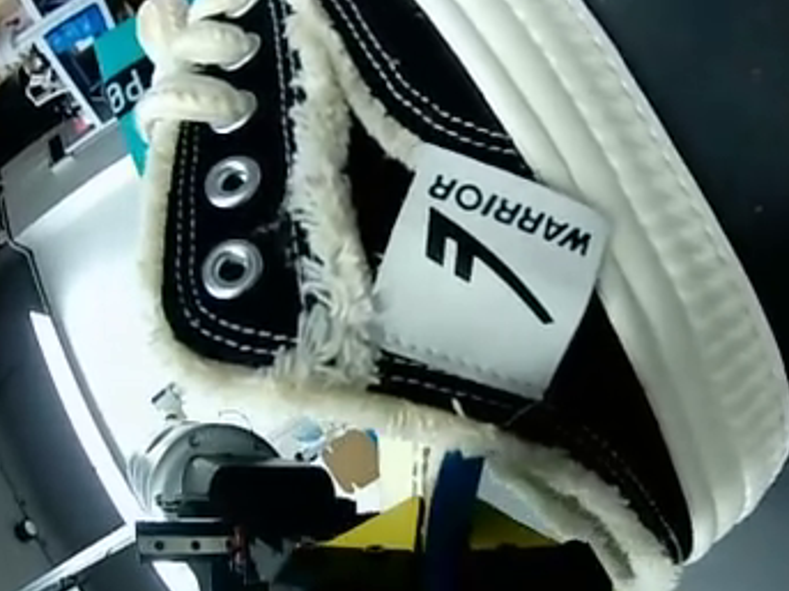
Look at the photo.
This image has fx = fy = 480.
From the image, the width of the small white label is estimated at 35 millimeters.
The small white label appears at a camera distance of 81 millimeters.
